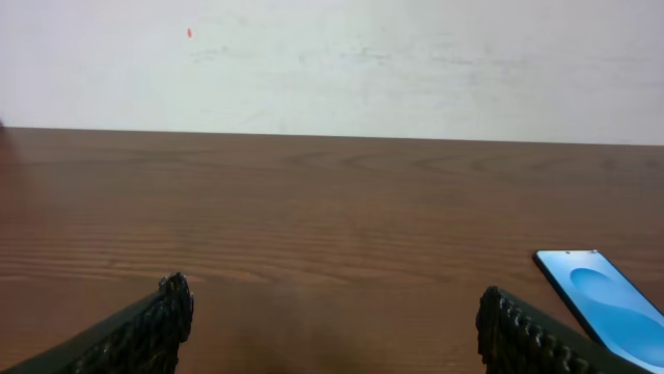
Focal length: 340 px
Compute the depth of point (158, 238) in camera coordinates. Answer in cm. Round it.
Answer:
Roughly 37 centimetres
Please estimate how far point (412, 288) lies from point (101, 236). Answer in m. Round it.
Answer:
Roughly 0.34 metres
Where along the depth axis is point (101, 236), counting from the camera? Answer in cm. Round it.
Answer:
Roughly 37 centimetres
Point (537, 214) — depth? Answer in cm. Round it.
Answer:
Roughly 43 centimetres
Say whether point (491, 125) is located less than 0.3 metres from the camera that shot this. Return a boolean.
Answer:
False
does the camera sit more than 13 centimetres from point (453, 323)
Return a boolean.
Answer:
True
